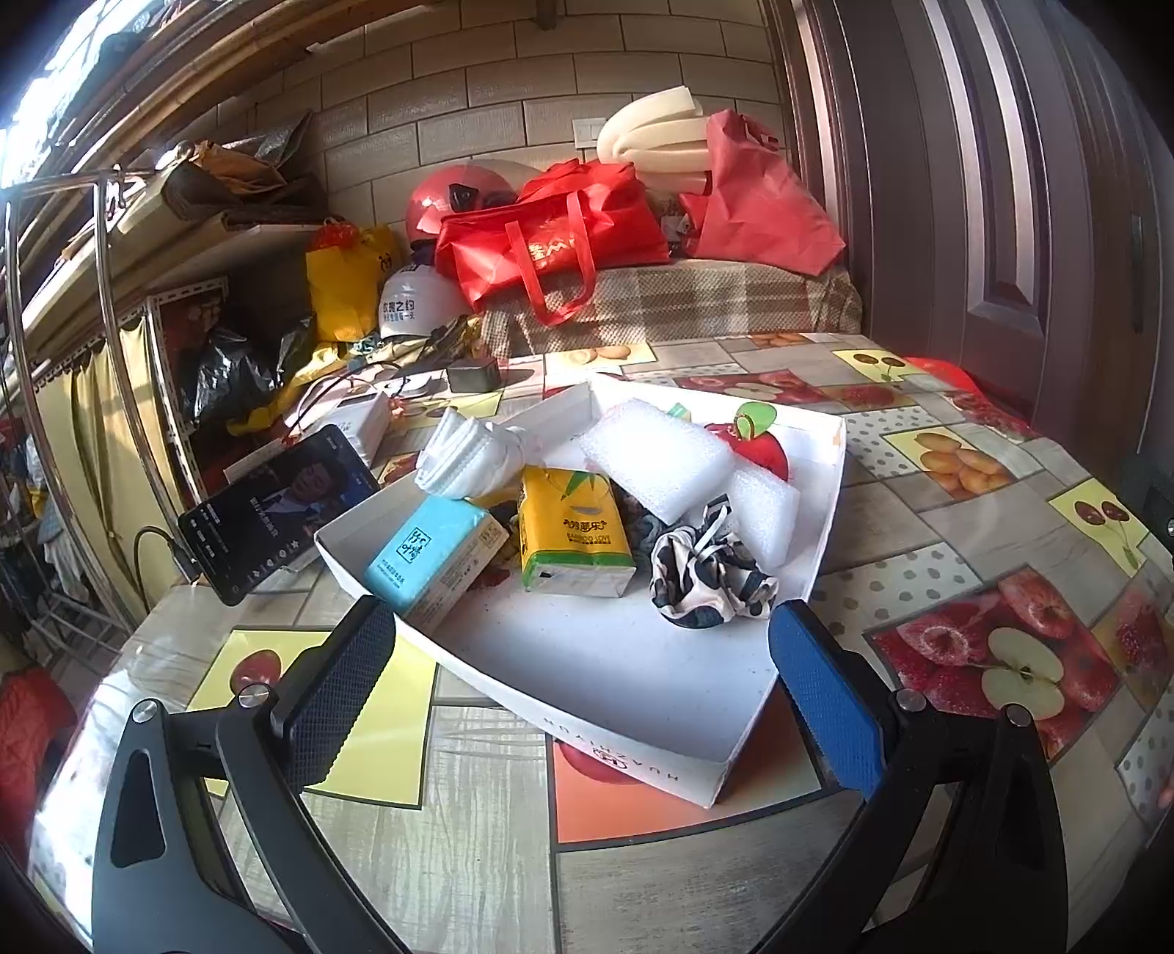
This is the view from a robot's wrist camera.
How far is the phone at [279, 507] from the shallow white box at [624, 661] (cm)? Around 26.1 cm, point to point.
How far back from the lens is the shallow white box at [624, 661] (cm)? Approximately 19.5 cm.
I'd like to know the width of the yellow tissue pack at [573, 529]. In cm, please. About 5.4 cm across.
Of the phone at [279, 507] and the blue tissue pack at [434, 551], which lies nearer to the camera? The closer one is the blue tissue pack.
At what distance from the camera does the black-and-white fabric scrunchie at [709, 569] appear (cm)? I'd say 20.5 cm.
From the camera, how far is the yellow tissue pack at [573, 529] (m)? I'd estimate 0.226 m.
